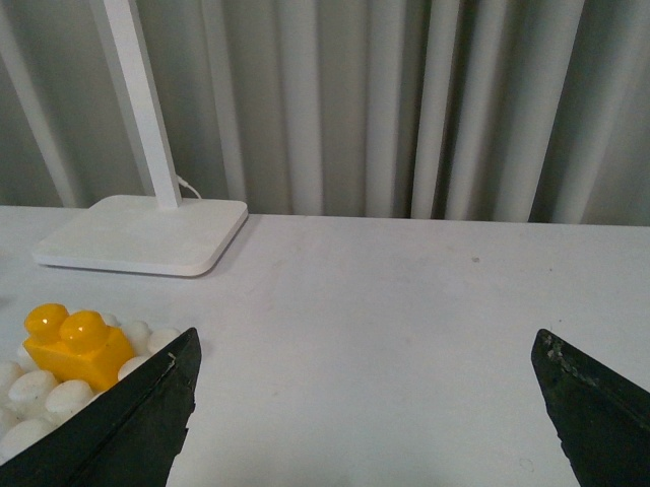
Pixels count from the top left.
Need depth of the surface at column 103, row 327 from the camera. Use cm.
roughly 26.0 centimeters
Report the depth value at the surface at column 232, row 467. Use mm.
roughly 244 millimeters
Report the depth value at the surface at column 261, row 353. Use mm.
roughly 326 millimeters
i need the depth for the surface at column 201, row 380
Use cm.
roughly 30.2 centimeters
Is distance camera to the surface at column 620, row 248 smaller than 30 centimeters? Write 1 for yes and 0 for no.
0
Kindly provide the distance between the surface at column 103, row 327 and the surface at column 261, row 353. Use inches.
roughly 4.7 inches
